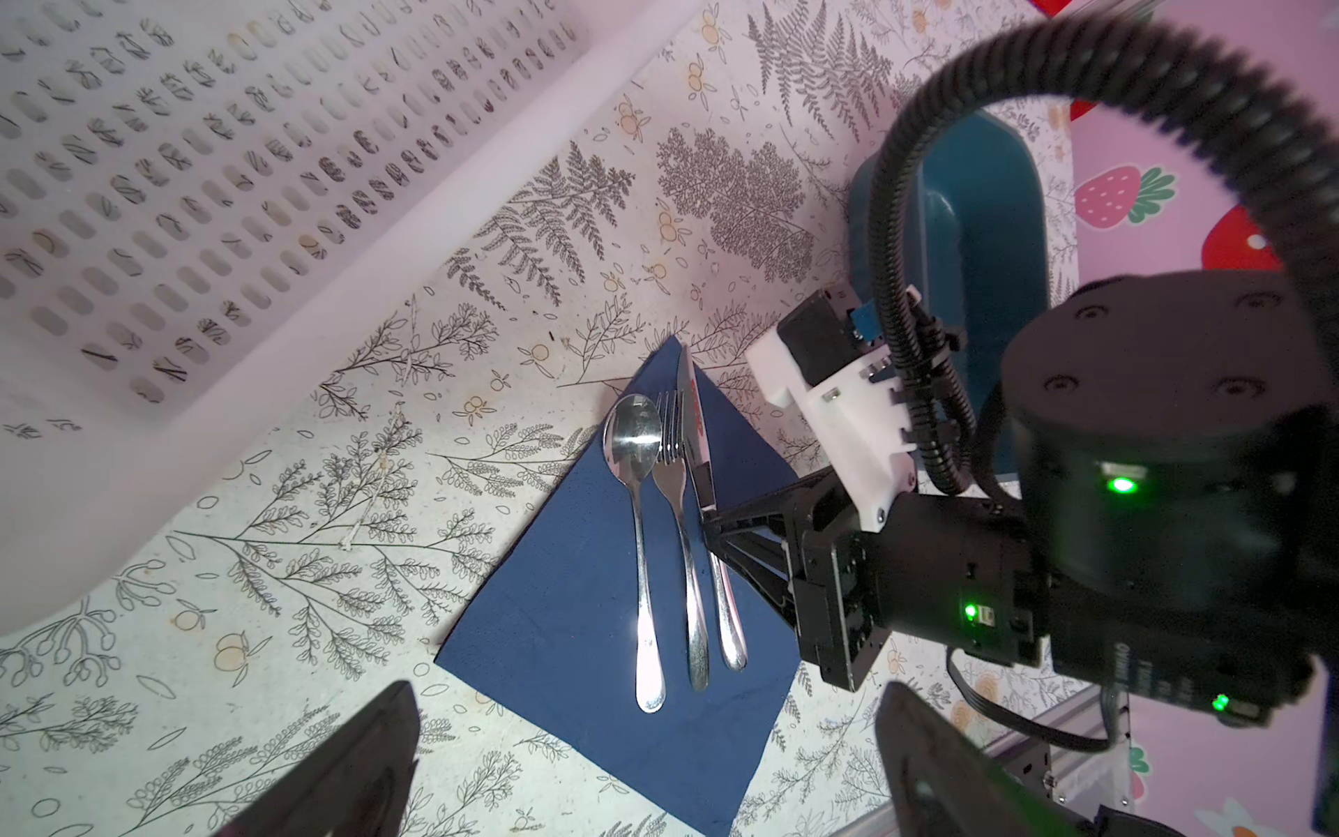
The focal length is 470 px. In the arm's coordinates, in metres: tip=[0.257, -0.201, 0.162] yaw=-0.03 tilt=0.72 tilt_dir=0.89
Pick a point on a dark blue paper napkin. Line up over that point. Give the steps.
Dark blue paper napkin: at (541, 643)
Where the gripper would land: (498, 577)
Gap right in the picture ≈ 0.022 m
Gap up in the picture ≈ -0.033 m
Picture right, in the arm's axes = (cos(yaw), sin(yaw)) = (cos(-0.03), sin(-0.03)) = (1.000, -0.030)
Picture up, in the arm's axes = (-sin(yaw), cos(yaw)) = (0.030, 1.000)
Move = gap right × picture right + gap up × picture up = 0.022 × (1.000, -0.030) + (-0.033) × (0.030, 1.000) = (0.021, -0.034) m
New position = tip + move = (0.257, -0.201) + (0.021, -0.034) = (0.278, -0.235) m
Length of the move = √(0.021² + (-0.034)²) = 0.040 m
Already lined up (within 0.02 m)? 0.040 ≥ 0.02, so no
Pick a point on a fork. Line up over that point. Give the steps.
Fork: at (667, 472)
Where the gripper would land: (498, 577)
Gap right in the picture ≈ 0.093 m
Gap up in the picture ≈ 0.047 m
Picture right, in the arm's axes = (cos(yaw), sin(yaw)) = (cos(-0.03), sin(-0.03)) = (1.000, -0.030)
Picture up, in the arm's axes = (-sin(yaw), cos(yaw)) = (0.030, 1.000)
Move = gap right × picture right + gap up × picture up = 0.093 × (1.000, -0.030) + 0.047 × (0.030, 1.000) = (0.094, 0.044) m
New position = tip + move = (0.257, -0.201) + (0.094, 0.044) = (0.351, -0.157) m
Length of the move = √(0.094² + 0.044²) = 0.104 m
Already lined up (within 0.02 m)? 0.104 ≥ 0.02, so no
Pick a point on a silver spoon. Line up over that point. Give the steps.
Silver spoon: at (634, 423)
Where the gripper would land: (498, 577)
Gap right in the picture ≈ 0.067 m
Gap up in the picture ≈ 0.072 m
Picture right, in the arm's axes = (cos(yaw), sin(yaw)) = (cos(-0.03), sin(-0.03)) = (1.000, -0.030)
Picture up, in the arm's axes = (-sin(yaw), cos(yaw)) = (0.030, 1.000)
Move = gap right × picture right + gap up × picture up = 0.067 × (1.000, -0.030) + 0.072 × (0.030, 1.000) = (0.069, 0.070) m
New position = tip + move = (0.257, -0.201) + (0.069, 0.070) = (0.326, -0.131) m
Length of the move = √(0.069² + 0.070²) = 0.098 m
Already lined up (within 0.02 m)? 0.098 ≥ 0.02, so no
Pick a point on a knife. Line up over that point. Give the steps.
Knife: at (694, 428)
Where the gripper would land: (498, 577)
Gap right in the picture ≈ 0.111 m
Gap up in the picture ≈ 0.071 m
Picture right, in the arm's axes = (cos(yaw), sin(yaw)) = (cos(-0.03), sin(-0.03)) = (1.000, -0.030)
Picture up, in the arm's axes = (-sin(yaw), cos(yaw)) = (0.030, 1.000)
Move = gap right × picture right + gap up × picture up = 0.111 × (1.000, -0.030) + 0.071 × (0.030, 1.000) = (0.113, 0.068) m
New position = tip + move = (0.257, -0.201) + (0.113, 0.068) = (0.370, -0.133) m
Length of the move = √(0.113² + 0.068²) = 0.132 m
Already lined up (within 0.02 m)? 0.132 ≥ 0.02, so no
